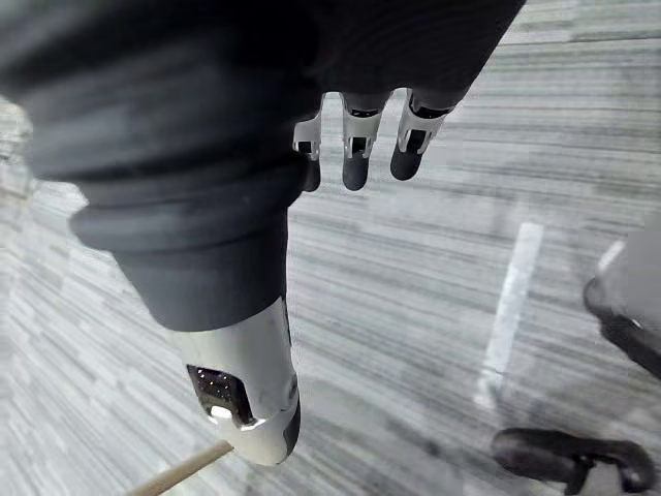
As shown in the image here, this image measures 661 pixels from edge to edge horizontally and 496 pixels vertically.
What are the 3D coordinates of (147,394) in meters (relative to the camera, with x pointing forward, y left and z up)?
(1.008, 0.570, -0.439)

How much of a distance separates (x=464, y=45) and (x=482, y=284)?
539mm

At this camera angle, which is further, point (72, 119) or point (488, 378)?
point (488, 378)

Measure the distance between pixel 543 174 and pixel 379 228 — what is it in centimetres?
28.9

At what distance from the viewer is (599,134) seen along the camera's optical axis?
0.491 m

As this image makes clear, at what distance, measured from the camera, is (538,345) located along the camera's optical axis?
1.650ft

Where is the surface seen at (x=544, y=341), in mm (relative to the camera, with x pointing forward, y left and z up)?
(499, -359, -133)

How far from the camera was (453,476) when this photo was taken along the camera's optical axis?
1.781 ft

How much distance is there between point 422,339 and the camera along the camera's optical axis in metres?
0.577

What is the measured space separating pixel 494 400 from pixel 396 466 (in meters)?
0.223

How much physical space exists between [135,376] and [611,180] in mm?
1335

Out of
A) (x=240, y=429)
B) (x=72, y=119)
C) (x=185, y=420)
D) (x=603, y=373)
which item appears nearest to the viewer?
(x=72, y=119)

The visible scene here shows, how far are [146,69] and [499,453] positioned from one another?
2.201ft

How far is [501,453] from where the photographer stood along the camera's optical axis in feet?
1.689

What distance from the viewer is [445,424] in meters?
0.554

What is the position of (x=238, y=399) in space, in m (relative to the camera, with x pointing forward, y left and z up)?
(0.070, 0.019, -0.032)

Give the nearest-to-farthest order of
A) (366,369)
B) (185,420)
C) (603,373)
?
(603,373) < (366,369) < (185,420)

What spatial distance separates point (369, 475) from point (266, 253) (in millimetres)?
696

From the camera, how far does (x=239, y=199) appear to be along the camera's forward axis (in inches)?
2.01

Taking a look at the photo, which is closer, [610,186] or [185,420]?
[610,186]

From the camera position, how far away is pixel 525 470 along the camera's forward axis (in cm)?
49.3

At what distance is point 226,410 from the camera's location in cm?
7.2
